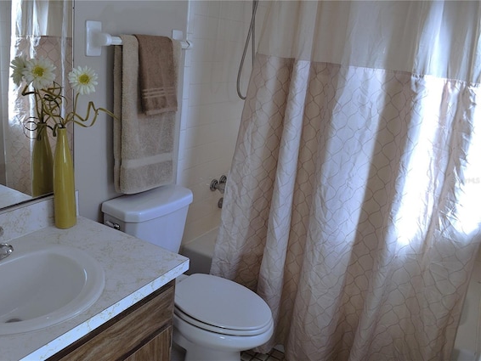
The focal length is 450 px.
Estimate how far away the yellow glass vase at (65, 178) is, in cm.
149.1
